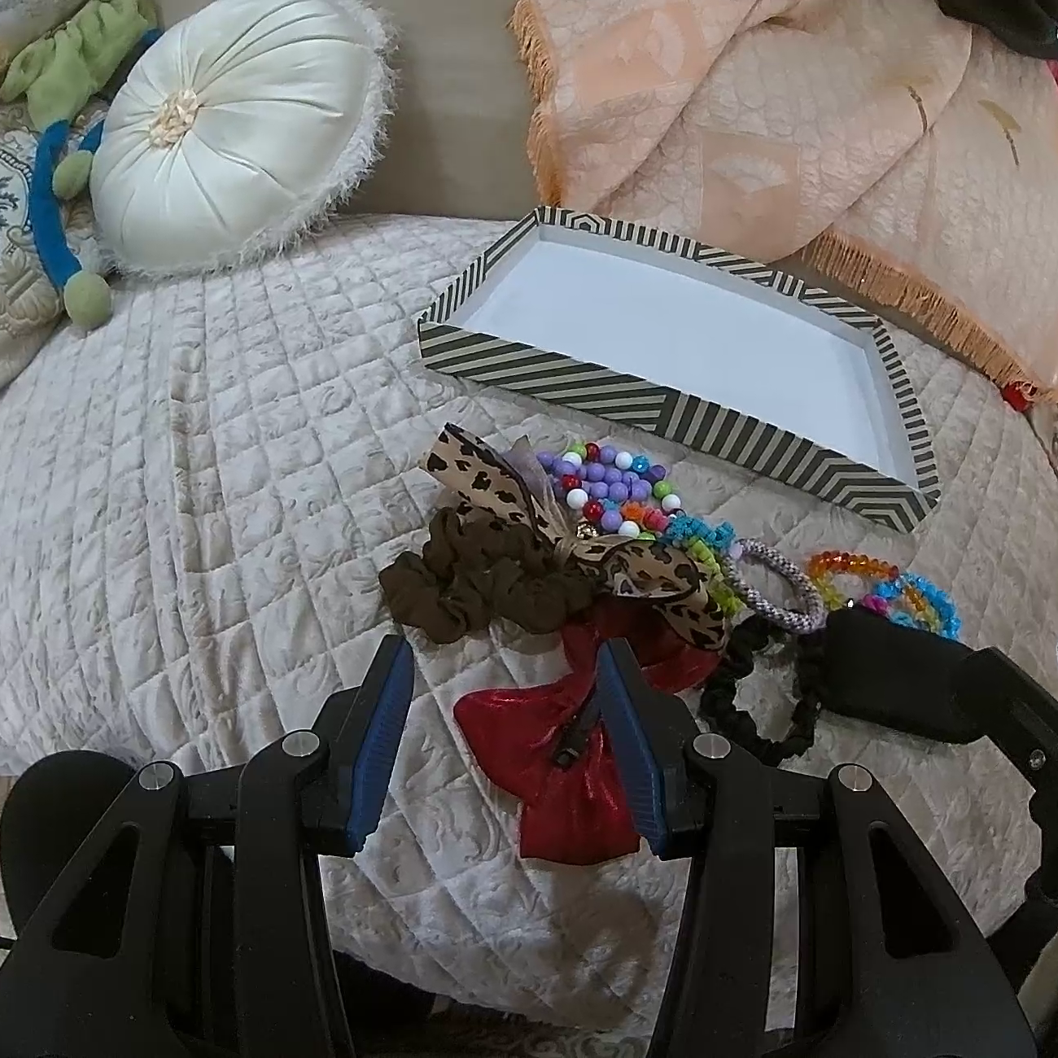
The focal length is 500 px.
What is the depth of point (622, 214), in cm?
42.2
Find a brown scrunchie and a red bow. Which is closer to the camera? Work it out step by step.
Brown scrunchie: pixel (483, 567), depth ≈ 19.3 cm
Red bow: pixel (574, 810), depth ≈ 14.6 cm
Depths: 14.6 < 19.3
Closer: red bow
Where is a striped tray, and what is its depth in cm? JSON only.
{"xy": [669, 413], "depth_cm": 25.4}
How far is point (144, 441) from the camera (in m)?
0.263
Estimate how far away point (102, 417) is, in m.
0.283
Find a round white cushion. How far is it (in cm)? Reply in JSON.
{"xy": [289, 126], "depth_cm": 31.4}
